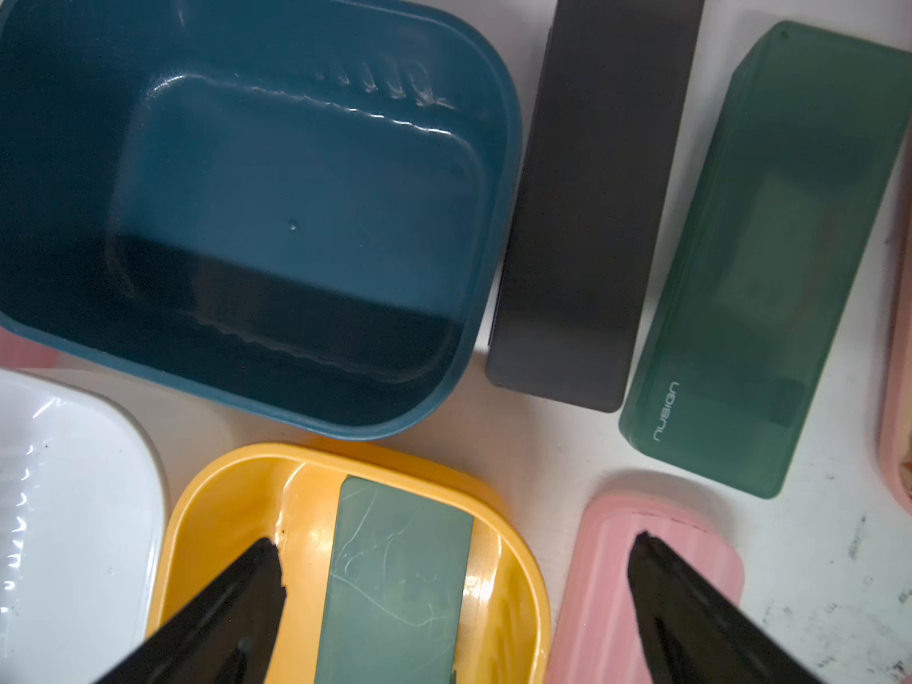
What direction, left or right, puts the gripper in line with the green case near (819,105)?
That's right.
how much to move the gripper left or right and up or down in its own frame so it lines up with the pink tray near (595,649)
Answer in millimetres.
The in-plane displacement from the gripper axis to the pink tray near (595,649) amounts to 71 millimetres right and 131 millimetres down.
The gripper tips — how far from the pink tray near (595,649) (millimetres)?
156 millimetres away.
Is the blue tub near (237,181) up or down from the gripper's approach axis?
In the end effector's frame, the vertical direction toward the blue tub near (237,181) is up.
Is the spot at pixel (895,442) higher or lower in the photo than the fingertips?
In the photo, the spot at pixel (895,442) appears higher than the fingertips.
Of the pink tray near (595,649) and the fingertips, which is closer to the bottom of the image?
The pink tray near (595,649) is nearer the bottom of the image than the fingertips.
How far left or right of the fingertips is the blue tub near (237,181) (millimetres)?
129 millimetres left, roughly.
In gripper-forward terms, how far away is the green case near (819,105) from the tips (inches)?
Roughly 5.5 inches.
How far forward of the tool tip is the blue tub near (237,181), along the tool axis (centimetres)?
17.6 centimetres.
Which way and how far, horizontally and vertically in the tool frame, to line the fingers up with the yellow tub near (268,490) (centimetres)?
The gripper should go 10.5 centimetres left and 7.8 centimetres down.
